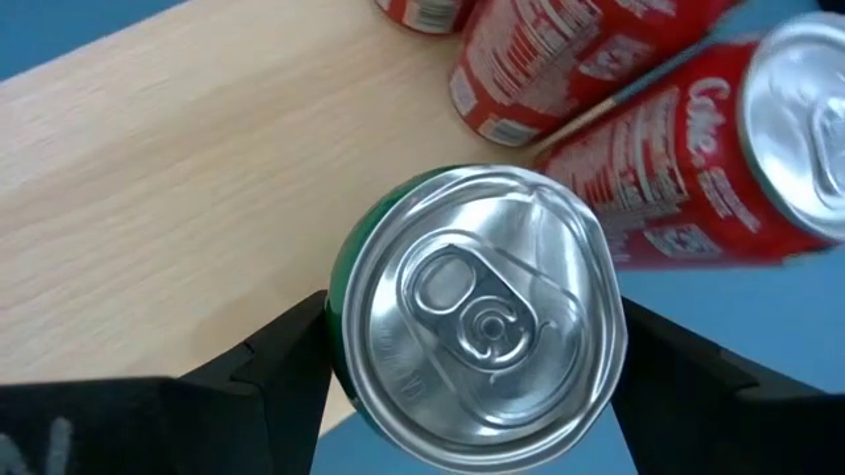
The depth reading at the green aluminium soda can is 3 inches.
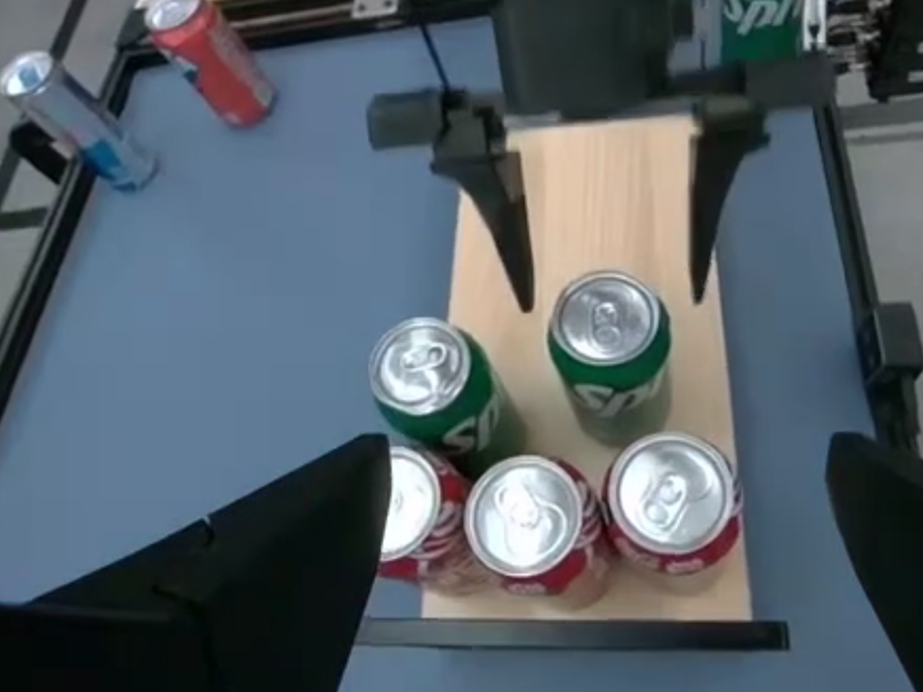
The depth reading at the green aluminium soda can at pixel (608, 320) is 13 inches.
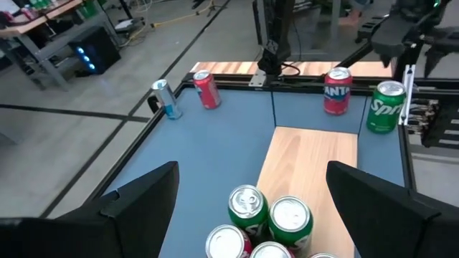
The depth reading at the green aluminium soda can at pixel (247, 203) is 13 inches.
